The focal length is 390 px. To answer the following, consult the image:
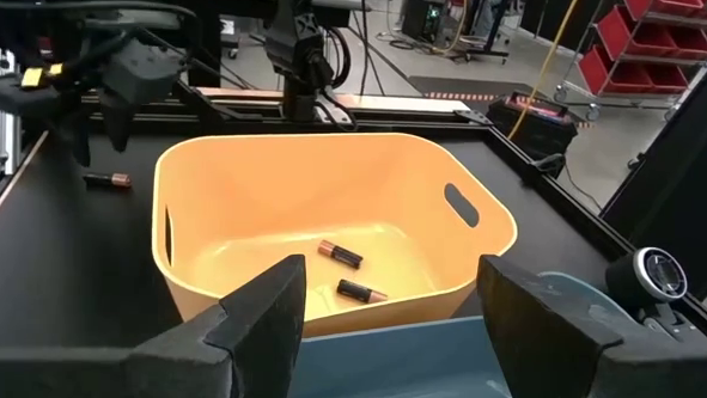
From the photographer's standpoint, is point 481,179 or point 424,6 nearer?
point 481,179

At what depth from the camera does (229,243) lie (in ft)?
1.322

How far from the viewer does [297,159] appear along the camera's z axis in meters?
0.394

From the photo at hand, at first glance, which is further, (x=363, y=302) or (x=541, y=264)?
(x=541, y=264)

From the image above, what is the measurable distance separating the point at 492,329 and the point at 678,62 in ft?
16.011

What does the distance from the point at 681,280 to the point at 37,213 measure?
2.254 ft

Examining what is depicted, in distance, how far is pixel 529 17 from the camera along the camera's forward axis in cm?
523.8

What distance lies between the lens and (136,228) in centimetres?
41.3

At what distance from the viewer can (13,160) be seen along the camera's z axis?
0.459m

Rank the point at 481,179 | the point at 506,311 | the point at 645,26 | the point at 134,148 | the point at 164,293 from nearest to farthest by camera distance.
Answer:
the point at 506,311, the point at 164,293, the point at 134,148, the point at 481,179, the point at 645,26

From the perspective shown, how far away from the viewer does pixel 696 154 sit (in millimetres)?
1094

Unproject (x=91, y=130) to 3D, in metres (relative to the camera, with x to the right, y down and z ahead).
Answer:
(-0.374, -0.097, 0.551)

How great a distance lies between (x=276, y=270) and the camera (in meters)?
0.092

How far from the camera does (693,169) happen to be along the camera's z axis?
1.109 meters

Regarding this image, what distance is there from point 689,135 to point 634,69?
3.113 meters

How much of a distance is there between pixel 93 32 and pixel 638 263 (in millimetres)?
587

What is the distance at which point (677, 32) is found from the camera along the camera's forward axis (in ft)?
11.724

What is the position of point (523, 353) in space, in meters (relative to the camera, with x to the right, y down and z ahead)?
(0.037, 0.033, 0.082)

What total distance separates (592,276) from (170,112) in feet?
2.073

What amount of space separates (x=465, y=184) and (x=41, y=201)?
1.493ft

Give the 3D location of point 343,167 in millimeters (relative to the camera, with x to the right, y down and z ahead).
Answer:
(-10, -33, 418)

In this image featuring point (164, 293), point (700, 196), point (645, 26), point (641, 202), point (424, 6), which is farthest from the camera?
point (424, 6)

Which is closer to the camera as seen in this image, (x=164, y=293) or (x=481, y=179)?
(x=164, y=293)
